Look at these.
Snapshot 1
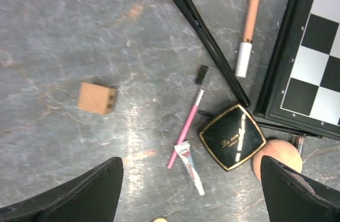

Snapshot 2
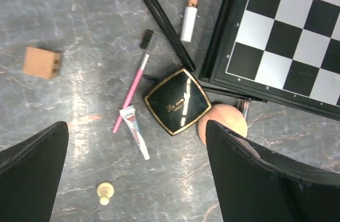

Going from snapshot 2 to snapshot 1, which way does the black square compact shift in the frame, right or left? right
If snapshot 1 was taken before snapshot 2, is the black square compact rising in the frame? yes
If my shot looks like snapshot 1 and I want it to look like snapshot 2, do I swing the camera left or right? right
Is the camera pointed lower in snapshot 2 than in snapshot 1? yes
